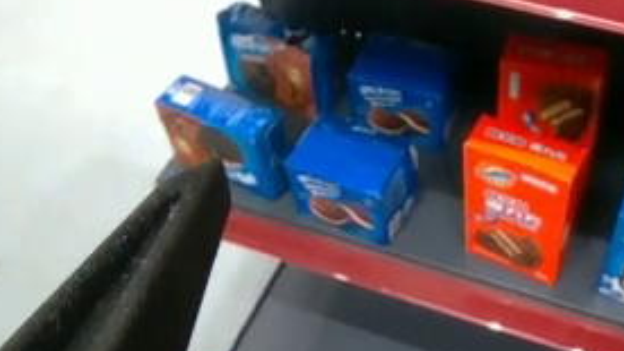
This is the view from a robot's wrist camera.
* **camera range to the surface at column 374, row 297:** 1.24 metres
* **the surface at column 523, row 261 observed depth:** 0.75 metres
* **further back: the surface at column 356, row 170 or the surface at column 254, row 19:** the surface at column 254, row 19
